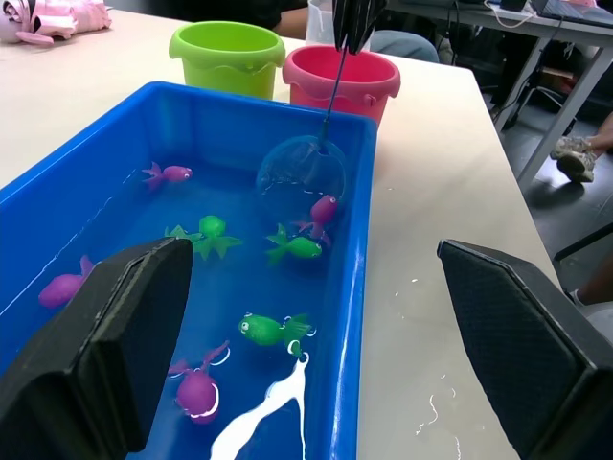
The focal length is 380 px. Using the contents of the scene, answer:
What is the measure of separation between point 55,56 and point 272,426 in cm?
62.7

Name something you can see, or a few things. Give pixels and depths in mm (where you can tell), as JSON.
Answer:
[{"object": "pink bucket", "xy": [346, 79]}, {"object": "green bucket", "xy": [227, 57], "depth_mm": 352}]

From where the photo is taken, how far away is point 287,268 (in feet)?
0.834

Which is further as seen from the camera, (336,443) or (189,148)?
(189,148)

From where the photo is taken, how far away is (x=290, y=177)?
323 mm

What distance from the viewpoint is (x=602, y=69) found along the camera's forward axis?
115.3 cm

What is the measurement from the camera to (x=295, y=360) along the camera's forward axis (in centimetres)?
20.8

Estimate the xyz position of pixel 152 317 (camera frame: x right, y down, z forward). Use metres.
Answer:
(-0.027, 0.016, 0.069)

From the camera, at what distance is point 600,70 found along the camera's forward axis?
1.158m

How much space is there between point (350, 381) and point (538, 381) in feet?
0.291

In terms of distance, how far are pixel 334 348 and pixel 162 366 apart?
9.1 cm

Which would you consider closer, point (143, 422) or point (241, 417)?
point (143, 422)

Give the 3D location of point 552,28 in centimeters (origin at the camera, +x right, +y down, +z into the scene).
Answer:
(73.7, -59.3, 109.5)

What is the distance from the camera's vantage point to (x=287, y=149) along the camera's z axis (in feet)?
1.024

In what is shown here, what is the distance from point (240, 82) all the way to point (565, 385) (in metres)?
0.370

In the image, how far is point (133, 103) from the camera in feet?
0.924

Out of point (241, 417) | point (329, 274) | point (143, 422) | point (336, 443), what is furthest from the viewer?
point (329, 274)

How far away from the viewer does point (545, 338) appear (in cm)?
6.0
